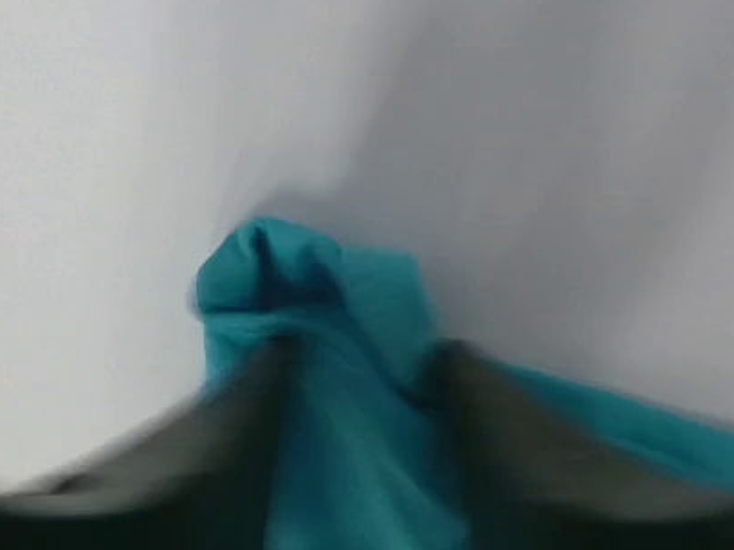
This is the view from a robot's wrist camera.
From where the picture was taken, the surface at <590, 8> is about 13 cm away.
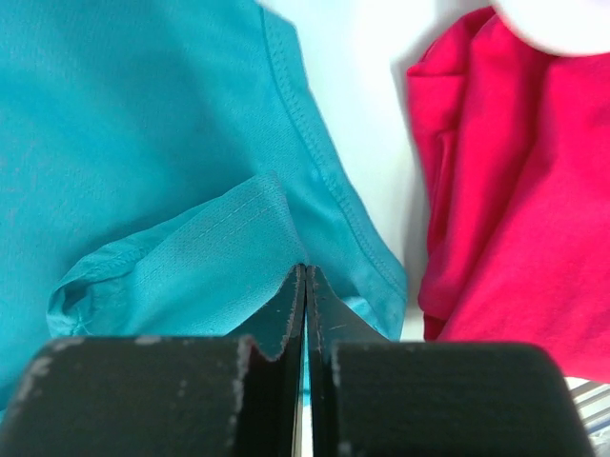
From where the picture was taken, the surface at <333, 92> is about 18 cm away.
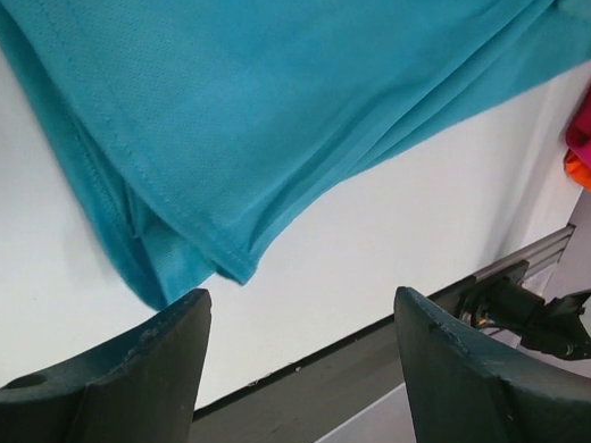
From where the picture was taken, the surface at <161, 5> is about 18 cm away.
